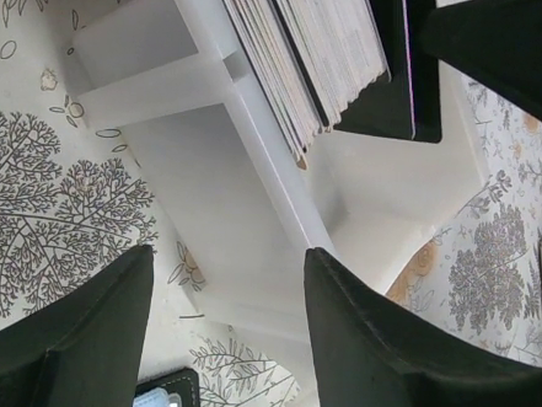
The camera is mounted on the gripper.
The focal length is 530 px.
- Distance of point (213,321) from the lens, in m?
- Estimated at 0.229 m.
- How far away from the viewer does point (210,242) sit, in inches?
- 7.8 in or so.
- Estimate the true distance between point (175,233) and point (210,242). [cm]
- The distance is about 2.2 cm.
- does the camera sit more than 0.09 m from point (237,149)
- yes
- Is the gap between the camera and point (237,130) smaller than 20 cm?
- yes
